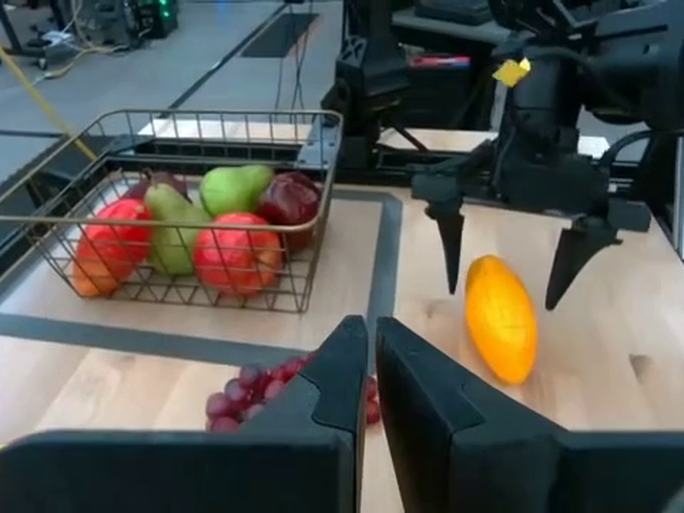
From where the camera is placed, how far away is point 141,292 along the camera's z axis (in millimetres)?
462

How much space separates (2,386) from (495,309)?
41.8cm

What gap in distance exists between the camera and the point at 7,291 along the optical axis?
0.467 metres

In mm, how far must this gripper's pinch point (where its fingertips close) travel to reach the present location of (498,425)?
52

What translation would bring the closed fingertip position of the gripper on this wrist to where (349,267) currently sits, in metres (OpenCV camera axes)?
(0.002, -0.009, 0.381)

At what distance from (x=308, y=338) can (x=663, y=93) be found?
312mm

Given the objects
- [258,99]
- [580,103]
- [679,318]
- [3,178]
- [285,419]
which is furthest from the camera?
[258,99]

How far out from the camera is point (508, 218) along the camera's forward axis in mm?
553

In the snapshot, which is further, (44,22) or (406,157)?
(44,22)

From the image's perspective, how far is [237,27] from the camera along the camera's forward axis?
15.294 ft

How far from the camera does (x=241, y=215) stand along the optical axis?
43.4 cm

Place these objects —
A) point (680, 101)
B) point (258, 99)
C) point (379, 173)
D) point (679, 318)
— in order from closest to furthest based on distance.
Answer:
point (680, 101)
point (679, 318)
point (379, 173)
point (258, 99)

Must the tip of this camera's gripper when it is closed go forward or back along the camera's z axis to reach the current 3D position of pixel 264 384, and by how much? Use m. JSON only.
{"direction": "forward", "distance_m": 0.221}

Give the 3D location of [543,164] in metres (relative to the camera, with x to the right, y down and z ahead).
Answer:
(0.141, -0.064, 0.327)

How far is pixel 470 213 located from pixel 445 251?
18.6 cm

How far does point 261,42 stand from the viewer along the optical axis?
4.233m

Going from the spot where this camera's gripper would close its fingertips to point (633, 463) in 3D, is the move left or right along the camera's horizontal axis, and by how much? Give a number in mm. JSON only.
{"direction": "right", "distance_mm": 17}

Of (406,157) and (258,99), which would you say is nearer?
(406,157)

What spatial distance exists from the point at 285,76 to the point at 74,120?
4.984ft

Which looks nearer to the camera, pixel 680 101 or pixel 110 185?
pixel 680 101

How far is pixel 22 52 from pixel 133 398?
15.681ft

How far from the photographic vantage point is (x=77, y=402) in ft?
1.197

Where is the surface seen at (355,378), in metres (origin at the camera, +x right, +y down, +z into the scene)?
(0.002, 0.020, 0.075)

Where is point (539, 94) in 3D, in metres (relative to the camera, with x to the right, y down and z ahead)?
(0.144, -0.118, 0.341)

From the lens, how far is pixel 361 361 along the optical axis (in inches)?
3.22

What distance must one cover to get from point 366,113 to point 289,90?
2.930 meters

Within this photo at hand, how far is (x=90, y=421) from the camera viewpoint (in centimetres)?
35.2
